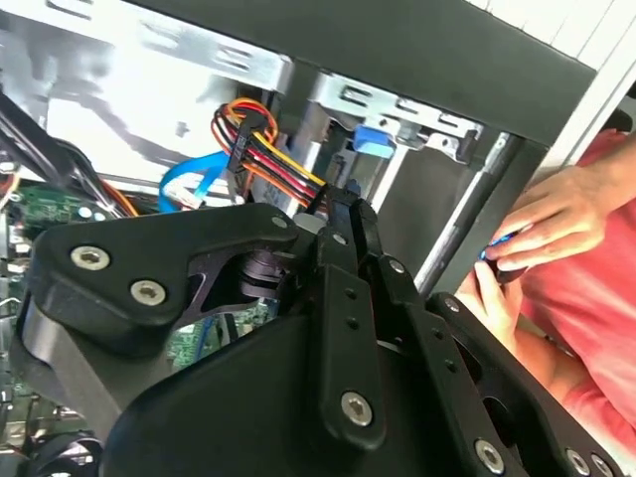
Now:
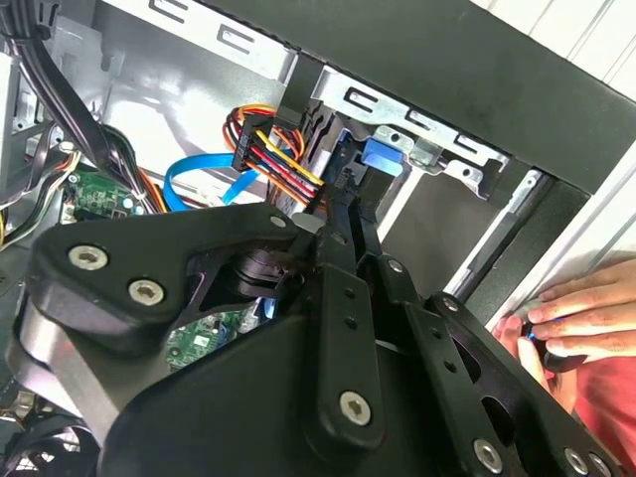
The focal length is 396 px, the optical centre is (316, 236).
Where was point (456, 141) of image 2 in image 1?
[440, 119]
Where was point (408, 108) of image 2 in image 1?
[397, 97]
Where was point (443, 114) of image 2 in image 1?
[428, 99]
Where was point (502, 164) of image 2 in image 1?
[477, 132]
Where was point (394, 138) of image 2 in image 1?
[382, 123]
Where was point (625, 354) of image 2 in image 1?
[559, 256]
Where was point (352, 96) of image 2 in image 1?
[346, 93]
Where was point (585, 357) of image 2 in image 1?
[528, 266]
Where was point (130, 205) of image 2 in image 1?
[88, 213]
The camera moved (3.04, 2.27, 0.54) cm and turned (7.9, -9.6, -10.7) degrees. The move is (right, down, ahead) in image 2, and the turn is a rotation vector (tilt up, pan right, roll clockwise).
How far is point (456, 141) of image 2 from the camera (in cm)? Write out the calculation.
Same point in image 1: (440, 119)
Lens distortion: small
With the camera's turn undone = (440, 119) rotated by (-7.9, 9.6, 10.7) degrees = (529, 202)
Disparity in x = 529 - 456 = 73 px
Pixels from centre = 529 - 316 = 213 px
Depth = (focal length × move right - pixels from centre × move ahead) / disparity = (396 × 3.04 - 213 × 0.54) / 73 = (1203.84 - 115.02) / 73 = 1088.82 / 73 = 14.9 cm
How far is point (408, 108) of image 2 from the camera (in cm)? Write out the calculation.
Same point in image 1: (397, 97)
Lens distortion: small
With the camera's turn undone = (397, 97) rotated by (-7.9, 9.6, 10.7) degrees = (485, 174)
Disparity in x = 485 - 408 = 77 px
Pixels from centre = 485 - 316 = 169 px
Depth = (focal length × move right - pixels from centre × move ahead) / disparity = (396 × 3.04 - 169 × 0.54) / 77 = (1203.84 - 91.26) / 77 = 1112.58 / 77 = 14.4 cm
